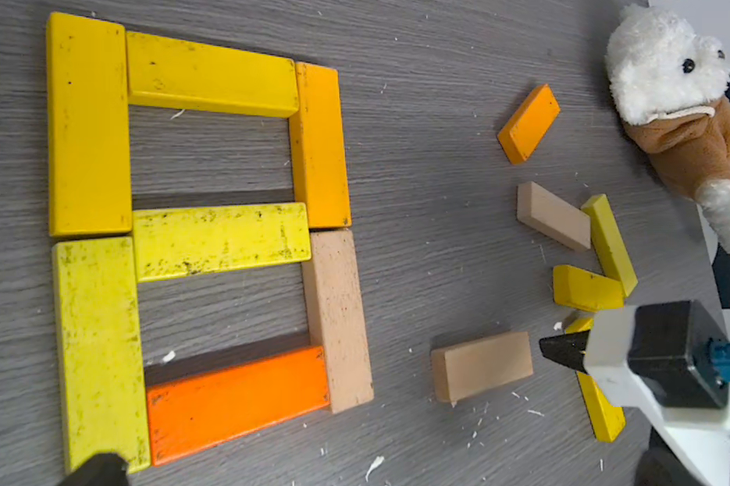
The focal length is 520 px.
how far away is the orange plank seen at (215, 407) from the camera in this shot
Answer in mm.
Around 235 millimeters

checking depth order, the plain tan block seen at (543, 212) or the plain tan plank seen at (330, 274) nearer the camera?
The plain tan plank

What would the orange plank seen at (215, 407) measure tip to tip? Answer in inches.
Around 3.4 inches

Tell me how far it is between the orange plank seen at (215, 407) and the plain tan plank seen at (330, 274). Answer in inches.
Around 3.4 inches

